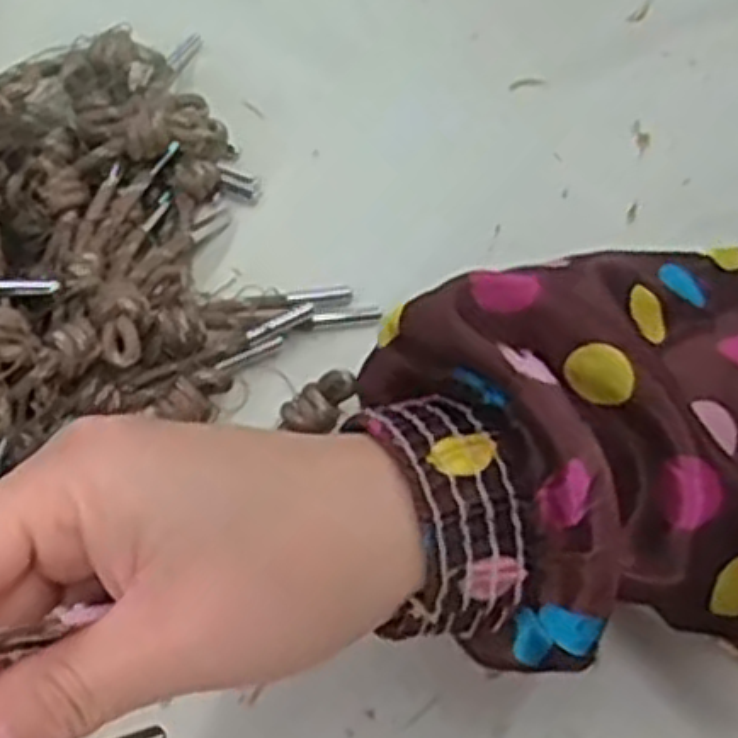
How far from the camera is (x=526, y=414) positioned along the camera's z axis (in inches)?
9.58

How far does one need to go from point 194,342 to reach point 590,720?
6.61 inches

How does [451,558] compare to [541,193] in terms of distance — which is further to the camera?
[541,193]

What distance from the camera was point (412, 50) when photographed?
17.20 inches

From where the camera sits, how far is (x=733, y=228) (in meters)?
0.418

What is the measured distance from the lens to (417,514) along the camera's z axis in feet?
0.779

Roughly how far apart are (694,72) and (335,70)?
0.148 m

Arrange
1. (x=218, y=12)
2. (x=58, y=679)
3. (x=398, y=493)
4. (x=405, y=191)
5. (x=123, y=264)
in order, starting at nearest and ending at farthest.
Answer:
1. (x=58, y=679)
2. (x=398, y=493)
3. (x=123, y=264)
4. (x=405, y=191)
5. (x=218, y=12)

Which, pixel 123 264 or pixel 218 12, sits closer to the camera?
pixel 123 264

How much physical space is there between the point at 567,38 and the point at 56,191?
22.1 centimetres

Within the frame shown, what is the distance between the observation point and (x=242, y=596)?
225 millimetres

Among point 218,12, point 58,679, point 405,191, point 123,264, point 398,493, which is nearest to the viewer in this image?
point 58,679

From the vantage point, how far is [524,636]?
265 millimetres

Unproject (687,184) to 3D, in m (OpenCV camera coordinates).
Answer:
(0.121, -0.070, 0.418)

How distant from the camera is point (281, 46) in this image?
0.449 metres

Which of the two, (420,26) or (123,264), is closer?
(123,264)

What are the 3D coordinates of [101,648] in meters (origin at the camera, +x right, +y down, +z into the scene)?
(-0.054, 0.056, 0.218)

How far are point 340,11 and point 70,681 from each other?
0.325m

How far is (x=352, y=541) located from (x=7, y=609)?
0.075 m

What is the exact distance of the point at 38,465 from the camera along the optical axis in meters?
0.222

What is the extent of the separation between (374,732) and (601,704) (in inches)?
2.61

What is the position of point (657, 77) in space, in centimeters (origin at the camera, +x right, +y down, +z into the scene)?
(11.7, -11.9, 44.8)

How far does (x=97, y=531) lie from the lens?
0.731 feet
